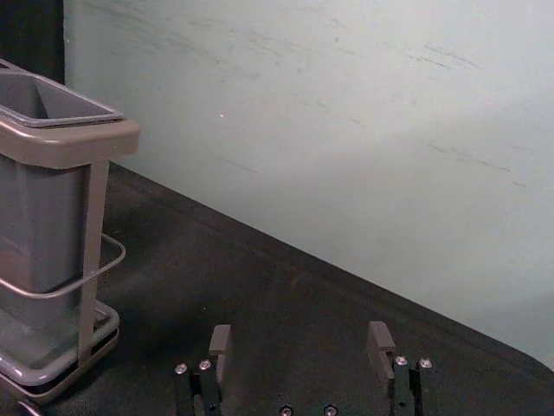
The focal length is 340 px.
(1) farther from camera: the spot at x=60, y=133 or the spot at x=144, y=242?
Solution: The spot at x=144, y=242.
(2) farther from camera: the spot at x=462, y=14 or the spot at x=405, y=334?
Solution: The spot at x=462, y=14.
(3) farther from camera: the spot at x=275, y=249 or the spot at x=39, y=141?
Solution: The spot at x=275, y=249.
(4) Kindly provide the distance between the spot at x=405, y=334 and the spot at x=279, y=257.
Solution: 15.8 cm.
(5) How far away does the spot at x=279, y=257 sit from the point where this was shot?
Solution: 40.4 cm.
(6) The spot at x=275, y=249 is how far from the spot at x=60, y=133?
Solution: 30.4 cm.
